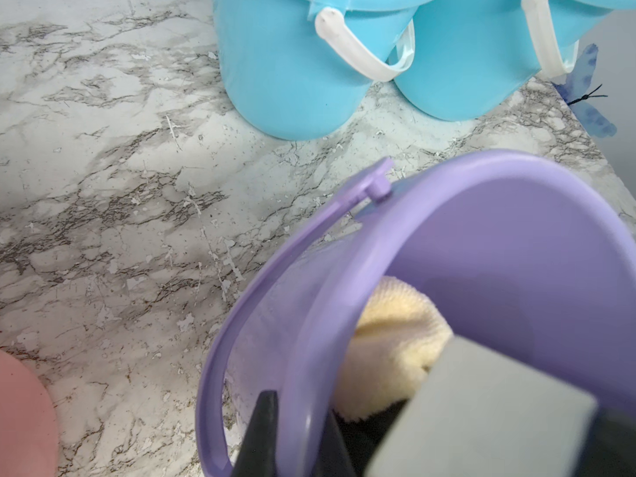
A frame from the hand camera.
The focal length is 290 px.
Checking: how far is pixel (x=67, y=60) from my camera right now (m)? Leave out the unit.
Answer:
0.297
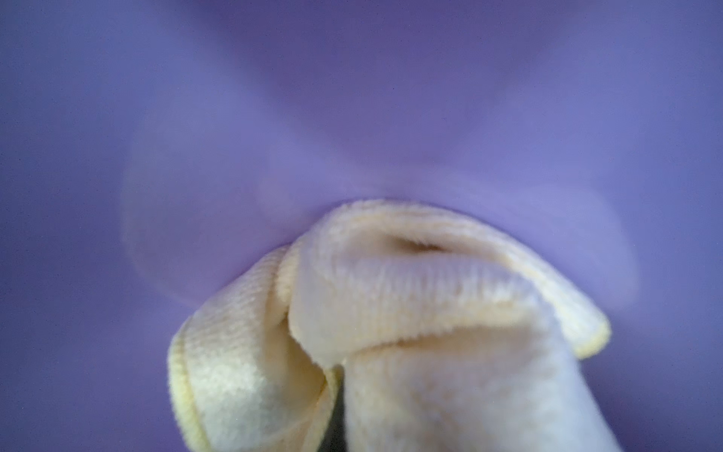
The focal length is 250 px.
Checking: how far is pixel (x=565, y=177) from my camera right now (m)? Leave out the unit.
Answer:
0.060
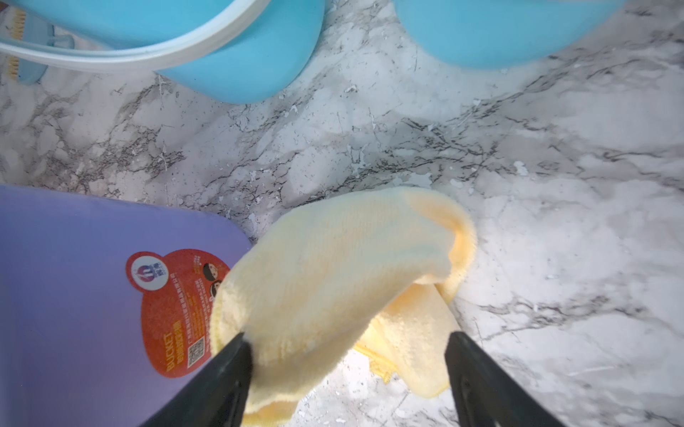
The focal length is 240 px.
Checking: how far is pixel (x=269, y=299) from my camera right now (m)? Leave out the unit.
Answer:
0.097
